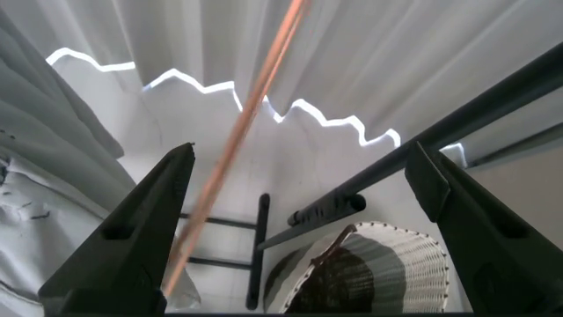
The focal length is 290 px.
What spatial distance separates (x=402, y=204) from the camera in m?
1.307

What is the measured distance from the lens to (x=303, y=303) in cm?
98.8

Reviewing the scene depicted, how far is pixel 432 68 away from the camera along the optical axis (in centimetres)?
97.7

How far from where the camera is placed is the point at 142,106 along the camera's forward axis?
1.134 m

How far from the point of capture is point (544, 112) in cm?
106.6

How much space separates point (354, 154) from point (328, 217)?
0.888 m

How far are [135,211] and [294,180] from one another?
1098mm

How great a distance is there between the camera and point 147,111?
113.1 cm

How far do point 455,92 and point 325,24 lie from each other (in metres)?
0.592

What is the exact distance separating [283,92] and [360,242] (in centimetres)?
63.2

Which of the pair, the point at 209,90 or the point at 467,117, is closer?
the point at 467,117

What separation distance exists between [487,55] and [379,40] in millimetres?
344

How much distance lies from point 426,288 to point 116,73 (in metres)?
1.330

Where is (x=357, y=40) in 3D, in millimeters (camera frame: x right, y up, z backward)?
(246, 367, -906)

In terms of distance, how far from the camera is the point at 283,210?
3.660ft

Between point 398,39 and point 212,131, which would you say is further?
point 212,131

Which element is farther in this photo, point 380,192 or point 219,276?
point 380,192

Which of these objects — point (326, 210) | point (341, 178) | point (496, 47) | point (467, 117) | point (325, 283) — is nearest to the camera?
point (467, 117)

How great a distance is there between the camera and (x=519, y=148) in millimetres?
1105

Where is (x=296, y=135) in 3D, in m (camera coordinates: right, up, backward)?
(0.070, 0.091, -1.269)

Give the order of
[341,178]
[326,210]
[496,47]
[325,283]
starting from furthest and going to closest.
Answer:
[341,178], [325,283], [496,47], [326,210]

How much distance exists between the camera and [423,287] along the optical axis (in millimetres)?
768

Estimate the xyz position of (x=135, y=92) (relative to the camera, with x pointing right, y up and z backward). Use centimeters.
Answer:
(-58.5, 25.3, -114.9)
